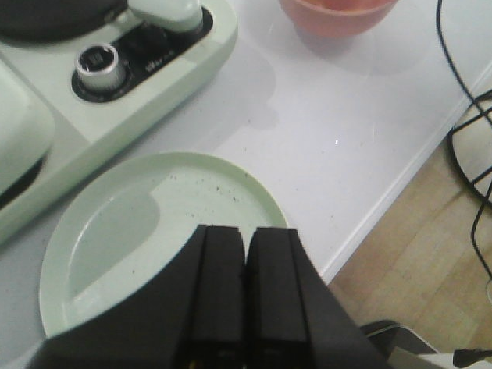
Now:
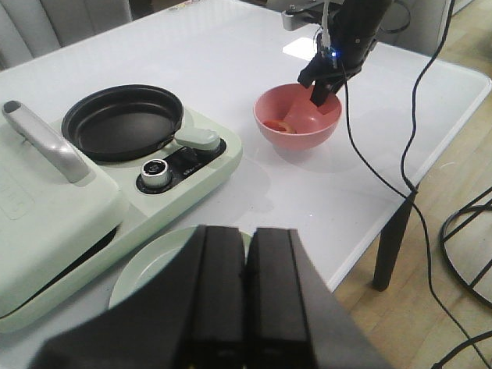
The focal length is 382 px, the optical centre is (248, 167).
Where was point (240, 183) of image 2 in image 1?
[234, 82]
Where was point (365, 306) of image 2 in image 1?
hidden
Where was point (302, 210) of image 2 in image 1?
[320, 127]
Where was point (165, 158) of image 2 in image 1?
[115, 42]
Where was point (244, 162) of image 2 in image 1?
[239, 48]
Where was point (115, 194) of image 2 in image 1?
[22, 114]
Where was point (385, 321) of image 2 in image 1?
hidden
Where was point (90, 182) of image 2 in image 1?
out of view
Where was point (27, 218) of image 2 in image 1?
out of view
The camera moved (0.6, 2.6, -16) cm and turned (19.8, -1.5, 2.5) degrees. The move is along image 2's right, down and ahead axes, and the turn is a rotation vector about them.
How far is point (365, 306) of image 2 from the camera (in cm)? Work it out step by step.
In image 1: hidden, so can't triangulate
Estimated depth: about 123.8 cm
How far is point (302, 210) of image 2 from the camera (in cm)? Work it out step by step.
In image 1: (320, 127)
Lens distortion: small
With the camera's turn undone = (320, 127) rotated by (-19.8, 1.5, -2.5) degrees = (333, 258)
Shift in y = 258 - 210 = 48 px
Pixels from centre = 258 - 167 = 91 px
Depth = (focal length * move down - pixels from centre * move ahead) / shift = (382 * 2.6 - 91 * (-16)) / 48 = (993.2 - (-1456)) / 48 = 2449.2 / 48 = 51.0 cm
